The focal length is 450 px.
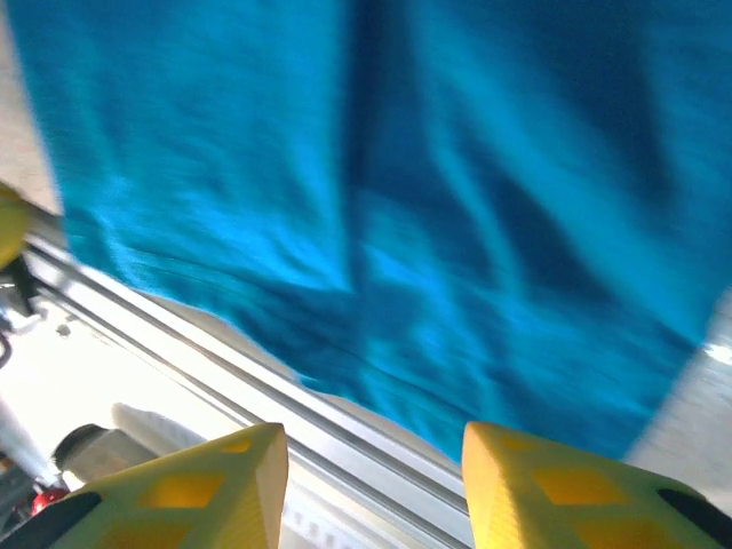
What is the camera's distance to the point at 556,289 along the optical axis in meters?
0.107

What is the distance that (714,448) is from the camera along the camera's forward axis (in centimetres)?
10.9

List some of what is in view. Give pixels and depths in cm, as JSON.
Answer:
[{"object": "t-shirt", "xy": [400, 195], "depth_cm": 11.3}]

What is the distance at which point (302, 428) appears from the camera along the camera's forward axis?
0.205 meters

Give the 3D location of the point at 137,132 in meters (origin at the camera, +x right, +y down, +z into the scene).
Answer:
(-0.077, -0.049, 0.149)

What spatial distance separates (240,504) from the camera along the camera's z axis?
63mm

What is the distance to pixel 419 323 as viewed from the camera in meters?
0.130

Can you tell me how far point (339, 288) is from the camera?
5.40 inches

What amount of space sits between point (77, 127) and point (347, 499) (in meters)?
0.194

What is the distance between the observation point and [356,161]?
0.372ft

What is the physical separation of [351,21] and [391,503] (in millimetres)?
184

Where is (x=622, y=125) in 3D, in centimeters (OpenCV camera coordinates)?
(4.9, -2.9, 8.5)

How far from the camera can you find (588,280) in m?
0.102

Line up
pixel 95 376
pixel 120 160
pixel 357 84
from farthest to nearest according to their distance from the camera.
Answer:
pixel 95 376 > pixel 120 160 > pixel 357 84

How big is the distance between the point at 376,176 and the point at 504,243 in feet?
0.117

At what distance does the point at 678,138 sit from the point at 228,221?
4.81 inches

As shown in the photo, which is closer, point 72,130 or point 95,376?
point 72,130

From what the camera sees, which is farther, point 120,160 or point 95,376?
point 95,376
